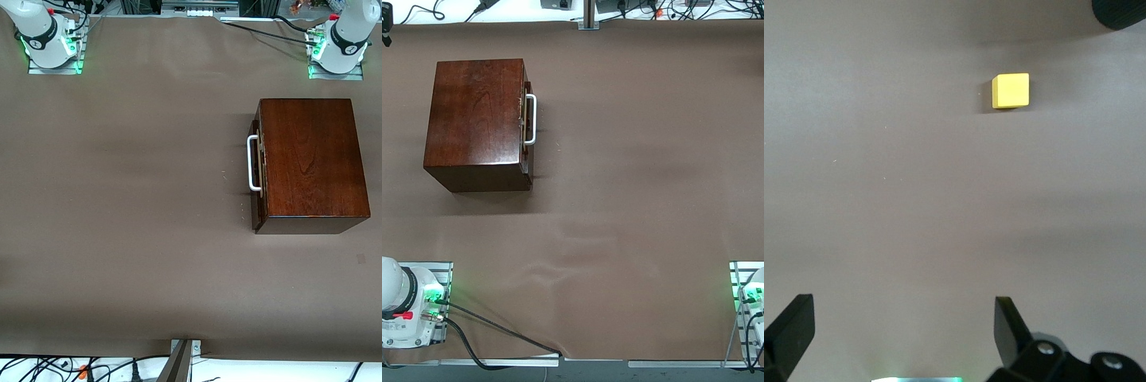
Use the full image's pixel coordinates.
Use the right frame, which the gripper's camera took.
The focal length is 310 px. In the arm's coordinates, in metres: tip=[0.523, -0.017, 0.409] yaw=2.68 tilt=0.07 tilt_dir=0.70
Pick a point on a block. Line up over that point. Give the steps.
Block: pixel (1011, 90)
Going straight down, the gripper lands at: (925, 185)
Gap right in the picture ~ 0.139 m
Gap up in the picture ~ 0.159 m
Picture right, in the arm's axes = (cos(yaw), sin(yaw)) = (cos(2.68), sin(2.68)) = (-0.895, 0.445)
Picture up, in the arm's axes = (-sin(yaw), cos(yaw)) = (-0.445, -0.895)
Move = gap right * picture right + gap up * picture up = 0.139 * (-0.895, 0.445) + 0.159 * (-0.445, -0.895) = (-0.195, -0.080) m
New position = tip + move = (0.523, -0.017) + (-0.195, -0.080) = (0.328, -0.097) m
Length of the move = sqrt((-0.195)**2 + (-0.080)**2) = 0.211 m
Lined up already (within 0.02 m)? 0.211 >= 0.02, so no
